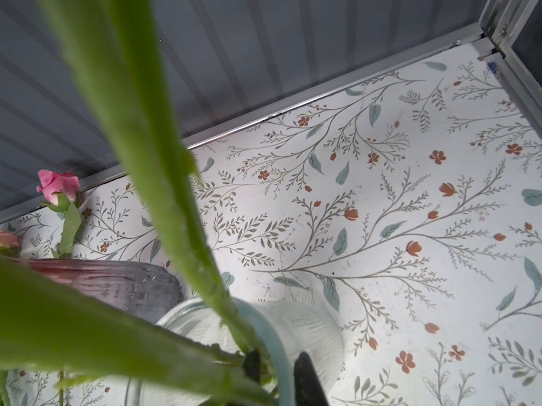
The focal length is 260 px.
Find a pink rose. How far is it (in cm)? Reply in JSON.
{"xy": [63, 183], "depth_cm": 39.2}
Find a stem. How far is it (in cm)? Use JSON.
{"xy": [5, 398], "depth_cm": 31.8}
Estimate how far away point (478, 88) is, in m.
0.309
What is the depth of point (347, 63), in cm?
37.8
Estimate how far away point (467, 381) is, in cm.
22.7
